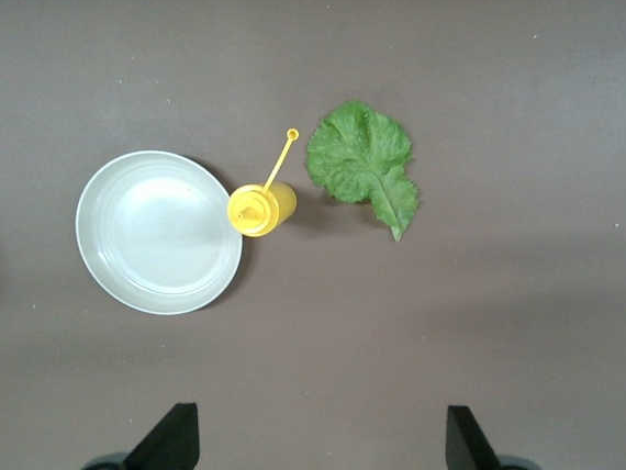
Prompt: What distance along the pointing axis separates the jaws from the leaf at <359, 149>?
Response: 351 mm

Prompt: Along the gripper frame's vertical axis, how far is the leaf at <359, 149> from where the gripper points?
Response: 150 mm up

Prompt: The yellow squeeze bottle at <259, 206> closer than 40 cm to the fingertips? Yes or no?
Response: yes

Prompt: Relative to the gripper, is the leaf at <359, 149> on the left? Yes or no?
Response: no

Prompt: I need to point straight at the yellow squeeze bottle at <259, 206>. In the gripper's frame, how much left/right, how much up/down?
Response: 71 mm left, 82 mm up

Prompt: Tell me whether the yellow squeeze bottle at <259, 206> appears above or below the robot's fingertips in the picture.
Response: above

